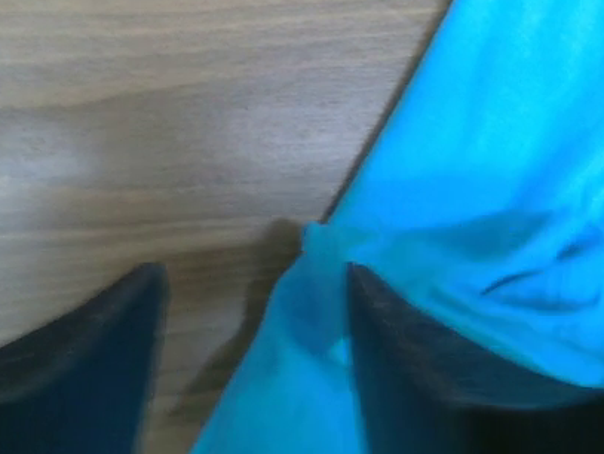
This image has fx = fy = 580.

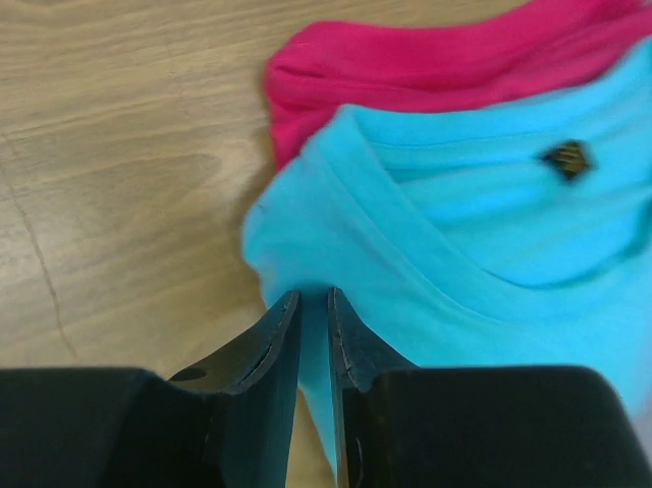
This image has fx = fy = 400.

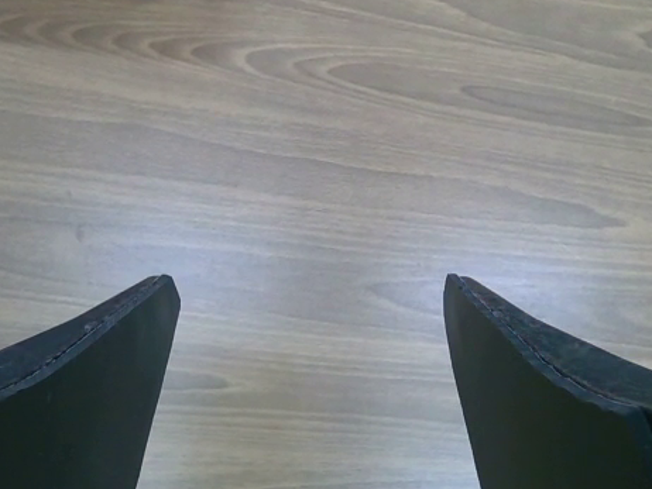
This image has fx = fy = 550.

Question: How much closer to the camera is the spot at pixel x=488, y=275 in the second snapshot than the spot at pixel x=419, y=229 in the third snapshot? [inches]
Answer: 7.3 in

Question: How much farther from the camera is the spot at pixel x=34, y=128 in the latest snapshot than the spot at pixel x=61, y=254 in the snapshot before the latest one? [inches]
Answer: 6.9 in

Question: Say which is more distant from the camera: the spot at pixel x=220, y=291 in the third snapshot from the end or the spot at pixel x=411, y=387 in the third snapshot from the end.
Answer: the spot at pixel x=220, y=291 in the third snapshot from the end

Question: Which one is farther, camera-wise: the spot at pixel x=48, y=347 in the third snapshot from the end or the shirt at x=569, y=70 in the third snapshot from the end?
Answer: the shirt at x=569, y=70 in the third snapshot from the end

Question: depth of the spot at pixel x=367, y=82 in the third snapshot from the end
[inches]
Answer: roughly 7.6 in

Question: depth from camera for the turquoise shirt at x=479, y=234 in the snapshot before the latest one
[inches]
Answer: roughly 7.3 in

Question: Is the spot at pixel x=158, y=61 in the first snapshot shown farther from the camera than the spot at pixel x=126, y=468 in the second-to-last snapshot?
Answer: yes

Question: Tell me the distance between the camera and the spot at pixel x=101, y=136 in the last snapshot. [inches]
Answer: roughly 13.5 in

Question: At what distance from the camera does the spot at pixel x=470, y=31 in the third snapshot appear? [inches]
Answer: roughly 15.4 in

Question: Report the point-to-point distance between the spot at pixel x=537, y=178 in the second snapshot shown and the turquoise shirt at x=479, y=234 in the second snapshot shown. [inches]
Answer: roughly 1.6 in

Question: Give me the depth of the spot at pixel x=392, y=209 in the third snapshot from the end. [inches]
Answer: roughly 7.8 in

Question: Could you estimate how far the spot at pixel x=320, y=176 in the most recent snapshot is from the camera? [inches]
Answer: roughly 14.2 in

